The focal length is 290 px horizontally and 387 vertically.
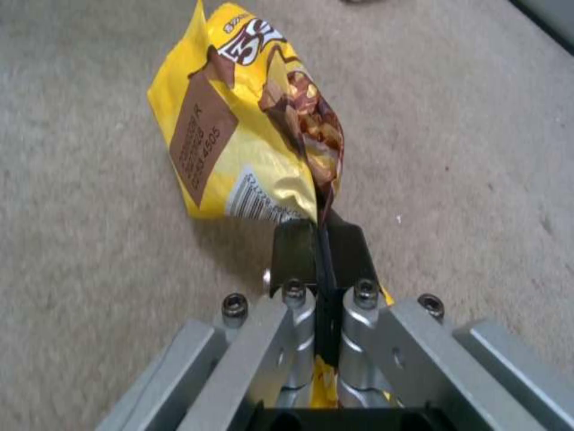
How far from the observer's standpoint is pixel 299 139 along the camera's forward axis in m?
0.124

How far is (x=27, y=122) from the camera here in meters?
0.136

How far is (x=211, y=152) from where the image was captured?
0.126m

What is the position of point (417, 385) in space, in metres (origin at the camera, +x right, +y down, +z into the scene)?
(0.032, 0.031, 0.071)

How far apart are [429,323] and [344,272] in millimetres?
34

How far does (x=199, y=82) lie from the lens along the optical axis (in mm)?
129

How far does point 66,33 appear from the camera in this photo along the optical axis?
16.4cm

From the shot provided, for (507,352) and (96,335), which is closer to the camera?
(507,352)

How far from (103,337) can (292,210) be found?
0.085m

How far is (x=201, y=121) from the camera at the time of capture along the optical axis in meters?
0.128

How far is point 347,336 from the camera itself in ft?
0.308

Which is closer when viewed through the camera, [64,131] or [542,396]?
[542,396]

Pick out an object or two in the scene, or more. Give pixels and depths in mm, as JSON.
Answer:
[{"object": "yellow snack wrapper", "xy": [249, 129], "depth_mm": 122}]

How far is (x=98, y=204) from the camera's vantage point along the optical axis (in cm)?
13.5

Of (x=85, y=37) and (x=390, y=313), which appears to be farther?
(x=85, y=37)

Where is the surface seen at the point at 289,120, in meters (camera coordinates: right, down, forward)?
(0.001, -0.030, 0.121)

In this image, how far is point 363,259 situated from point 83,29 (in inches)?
7.33

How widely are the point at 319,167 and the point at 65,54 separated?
0.148 metres
